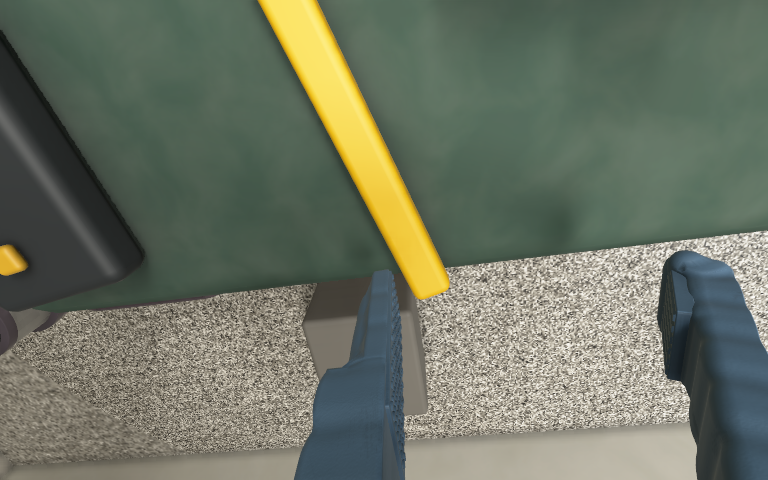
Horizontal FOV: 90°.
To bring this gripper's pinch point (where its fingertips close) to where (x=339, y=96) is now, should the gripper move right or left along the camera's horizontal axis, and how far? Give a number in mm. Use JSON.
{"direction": "left", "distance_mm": 31}

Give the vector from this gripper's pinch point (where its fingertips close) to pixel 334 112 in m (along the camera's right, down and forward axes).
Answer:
(-0.034, -0.099, 0.004)

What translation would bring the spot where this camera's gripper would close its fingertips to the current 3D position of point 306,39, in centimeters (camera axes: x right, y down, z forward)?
(-4.6, -13.1, -1.0)

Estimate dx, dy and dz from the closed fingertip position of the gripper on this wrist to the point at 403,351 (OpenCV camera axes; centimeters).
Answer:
(4.2, 24.9, 75.8)

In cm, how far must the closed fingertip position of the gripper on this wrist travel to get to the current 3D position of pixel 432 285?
5.2

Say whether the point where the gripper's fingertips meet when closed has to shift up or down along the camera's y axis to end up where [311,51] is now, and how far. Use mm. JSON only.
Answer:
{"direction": "up", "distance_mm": 126}

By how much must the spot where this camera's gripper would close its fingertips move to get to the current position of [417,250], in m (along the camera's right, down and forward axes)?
(0.014, -0.024, 0.036)

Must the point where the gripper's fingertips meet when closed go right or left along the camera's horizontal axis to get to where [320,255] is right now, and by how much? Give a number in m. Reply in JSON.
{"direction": "left", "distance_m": 0.051}

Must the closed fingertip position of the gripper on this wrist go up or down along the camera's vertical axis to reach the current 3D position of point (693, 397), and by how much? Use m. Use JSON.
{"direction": "down", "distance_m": 0.019}

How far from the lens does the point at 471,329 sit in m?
1.188

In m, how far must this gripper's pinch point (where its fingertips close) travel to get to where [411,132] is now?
0.097

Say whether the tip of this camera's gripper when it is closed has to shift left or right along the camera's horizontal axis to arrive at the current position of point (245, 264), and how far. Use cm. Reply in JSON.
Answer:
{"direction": "left", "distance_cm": 10.5}

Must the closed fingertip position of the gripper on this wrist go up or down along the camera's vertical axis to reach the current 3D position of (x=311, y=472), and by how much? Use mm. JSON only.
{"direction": "down", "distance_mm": 26}

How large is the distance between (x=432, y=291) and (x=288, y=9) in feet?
0.582

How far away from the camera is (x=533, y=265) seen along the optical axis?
108.3cm

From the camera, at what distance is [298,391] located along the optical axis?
4.399 feet

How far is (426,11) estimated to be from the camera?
19.9 centimetres

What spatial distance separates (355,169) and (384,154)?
0.061 ft

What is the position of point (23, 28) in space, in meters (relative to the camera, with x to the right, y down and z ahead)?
(-0.201, -0.118, 0.213)

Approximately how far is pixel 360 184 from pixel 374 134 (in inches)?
1.16
